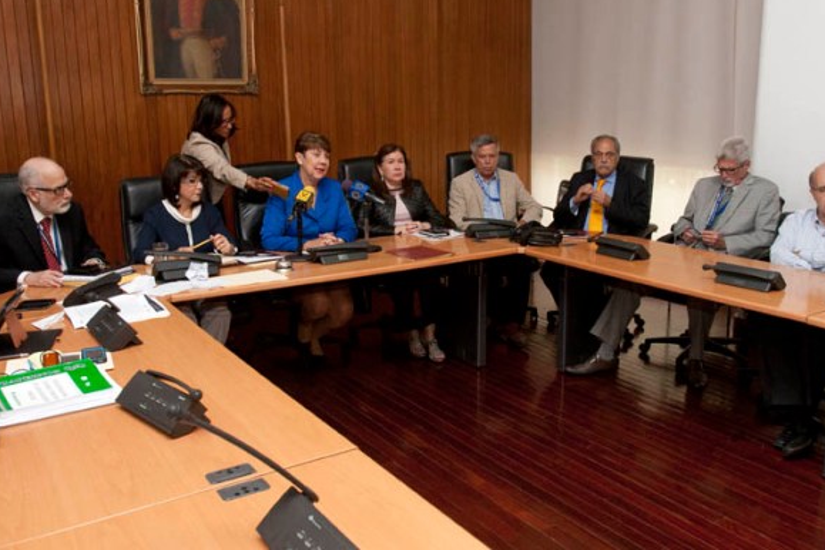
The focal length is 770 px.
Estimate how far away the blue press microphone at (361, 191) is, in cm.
393.5
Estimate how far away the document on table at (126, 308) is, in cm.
270.5
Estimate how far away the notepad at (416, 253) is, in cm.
375.8
